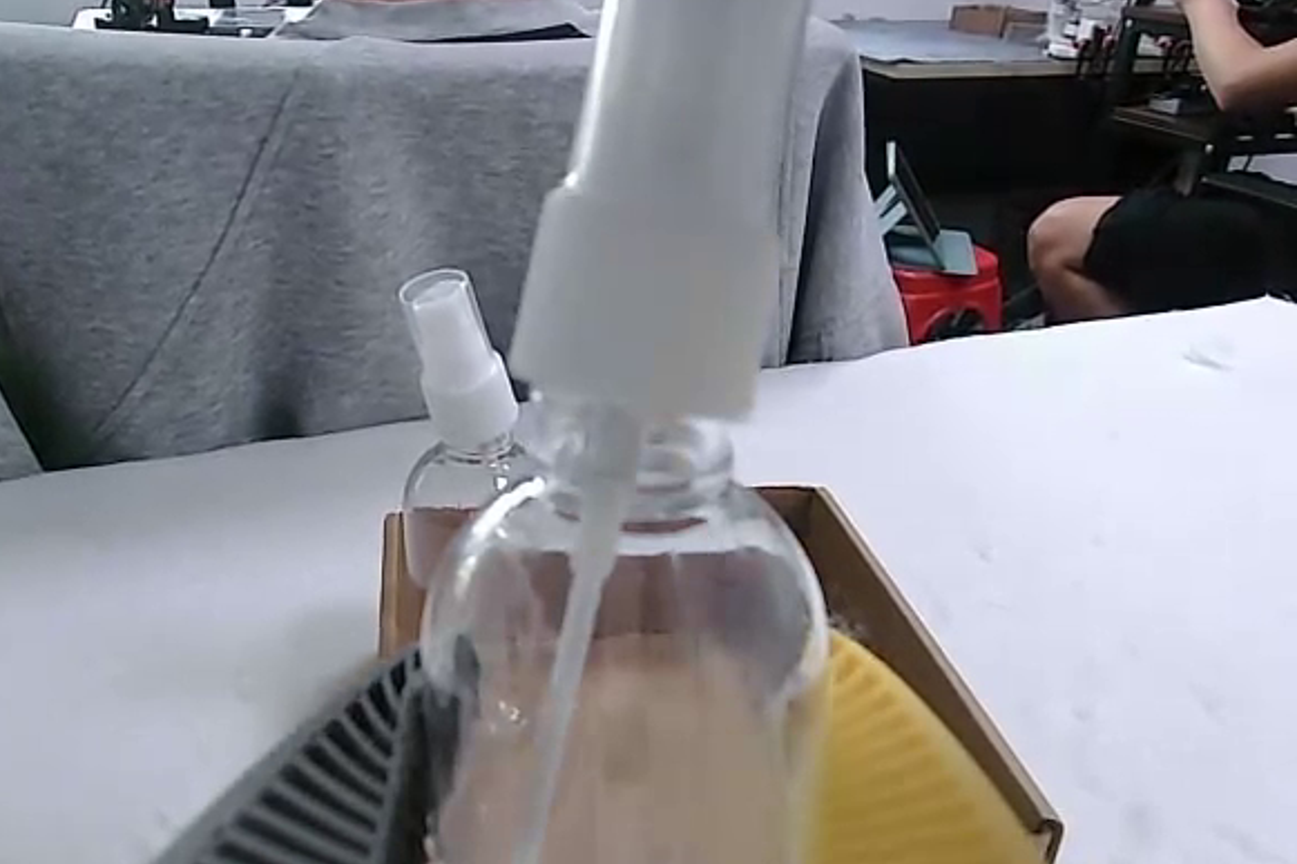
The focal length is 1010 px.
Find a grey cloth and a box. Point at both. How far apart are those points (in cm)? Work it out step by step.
Grey cloth: at (143, 242), depth ≈ 41.1 cm
Box: at (867, 606), depth ≈ 31.5 cm
Offset in the image plane ≈ 29.9 cm
Depth offset = 41.1 − 31.5 = 9.6 cm
Distance = √(offset in the image plane² + depth offset²) = √(29.9² + 9.6²) = 31.4 cm
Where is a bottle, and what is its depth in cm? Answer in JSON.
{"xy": [476, 461], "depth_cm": 26.7}
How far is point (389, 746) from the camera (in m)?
0.102
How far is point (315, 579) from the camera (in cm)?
40.0
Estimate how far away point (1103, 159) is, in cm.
197.8
